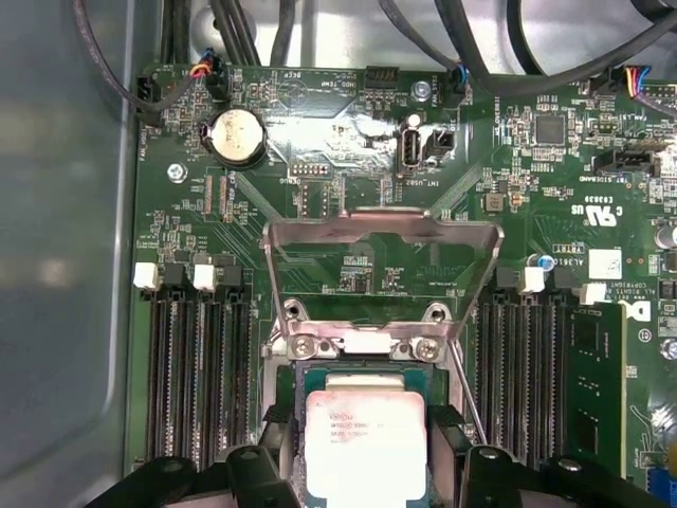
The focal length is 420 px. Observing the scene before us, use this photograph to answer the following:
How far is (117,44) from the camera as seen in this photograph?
0.152 meters

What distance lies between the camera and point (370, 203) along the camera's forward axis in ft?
0.542

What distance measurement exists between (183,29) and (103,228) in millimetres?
98

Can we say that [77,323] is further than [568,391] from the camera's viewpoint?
No

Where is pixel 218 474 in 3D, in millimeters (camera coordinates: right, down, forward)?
(-29, 52, 101)

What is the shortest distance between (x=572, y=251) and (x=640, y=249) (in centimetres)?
2.8

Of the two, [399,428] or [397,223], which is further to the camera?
[397,223]

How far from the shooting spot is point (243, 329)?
0.525 feet

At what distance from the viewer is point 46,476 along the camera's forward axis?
121 millimetres

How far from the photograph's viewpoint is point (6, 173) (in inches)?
4.05

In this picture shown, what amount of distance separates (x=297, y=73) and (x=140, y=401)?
0.142m

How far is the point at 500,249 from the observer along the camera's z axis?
0.165 meters

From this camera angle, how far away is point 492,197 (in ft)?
0.536

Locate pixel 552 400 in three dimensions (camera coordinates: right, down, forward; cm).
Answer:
(8.2, 5.4, 15.8)

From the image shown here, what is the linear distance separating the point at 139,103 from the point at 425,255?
119 mm

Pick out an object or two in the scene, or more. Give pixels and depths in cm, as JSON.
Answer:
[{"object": "cpu", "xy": [366, 445], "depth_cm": 14.3}]

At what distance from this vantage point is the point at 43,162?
4.56 inches
